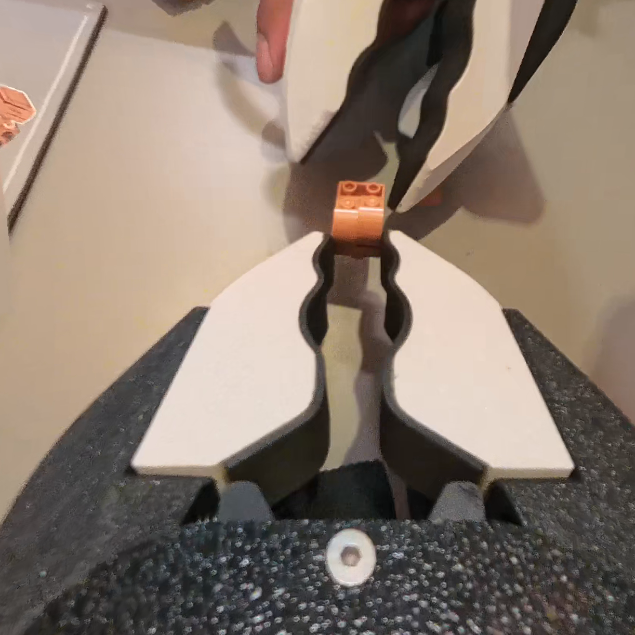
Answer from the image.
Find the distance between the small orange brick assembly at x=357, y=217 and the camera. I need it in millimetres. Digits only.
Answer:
129
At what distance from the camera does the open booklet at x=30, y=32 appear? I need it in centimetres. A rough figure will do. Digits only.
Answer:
18
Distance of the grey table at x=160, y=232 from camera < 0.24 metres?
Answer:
yes
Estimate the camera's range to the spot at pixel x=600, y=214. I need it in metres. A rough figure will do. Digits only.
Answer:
0.19
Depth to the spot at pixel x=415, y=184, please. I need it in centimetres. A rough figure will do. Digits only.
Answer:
14
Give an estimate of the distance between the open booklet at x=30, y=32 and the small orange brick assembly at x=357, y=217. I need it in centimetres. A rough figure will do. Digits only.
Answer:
18
